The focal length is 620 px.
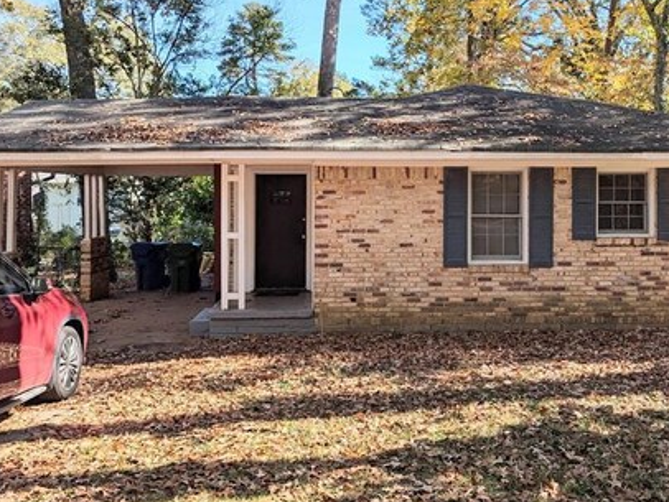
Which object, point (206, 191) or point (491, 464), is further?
point (206, 191)

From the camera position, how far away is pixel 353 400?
608 cm

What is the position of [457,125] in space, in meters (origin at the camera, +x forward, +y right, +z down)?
(9.31, 1.89, -1.93)

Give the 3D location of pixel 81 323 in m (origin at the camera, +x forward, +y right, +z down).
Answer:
(6.86, -2.65, 0.75)

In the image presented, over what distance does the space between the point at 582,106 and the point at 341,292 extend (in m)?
5.49

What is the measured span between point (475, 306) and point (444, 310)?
47 cm

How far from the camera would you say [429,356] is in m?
7.67

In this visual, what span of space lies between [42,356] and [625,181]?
26.2 ft

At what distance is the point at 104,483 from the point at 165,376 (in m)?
2.84

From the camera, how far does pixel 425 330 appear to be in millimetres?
9097

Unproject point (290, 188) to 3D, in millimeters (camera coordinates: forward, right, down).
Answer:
(11019, -758, -1122)

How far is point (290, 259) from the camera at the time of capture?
36.9 feet

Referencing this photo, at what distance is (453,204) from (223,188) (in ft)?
11.2

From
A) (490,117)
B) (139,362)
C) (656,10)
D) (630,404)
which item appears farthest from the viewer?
(656,10)

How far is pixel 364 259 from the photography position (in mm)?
9078

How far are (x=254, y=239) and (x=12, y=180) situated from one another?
4.34 meters

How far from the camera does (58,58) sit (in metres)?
35.3

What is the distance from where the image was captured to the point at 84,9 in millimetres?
18305

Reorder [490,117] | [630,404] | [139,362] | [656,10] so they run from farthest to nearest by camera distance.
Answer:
[656,10] → [490,117] → [139,362] → [630,404]

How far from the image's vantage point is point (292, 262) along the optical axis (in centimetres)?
1125

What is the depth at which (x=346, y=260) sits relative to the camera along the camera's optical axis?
9.08 meters

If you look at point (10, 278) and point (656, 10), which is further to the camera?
point (656, 10)

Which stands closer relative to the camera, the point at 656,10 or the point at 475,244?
the point at 475,244
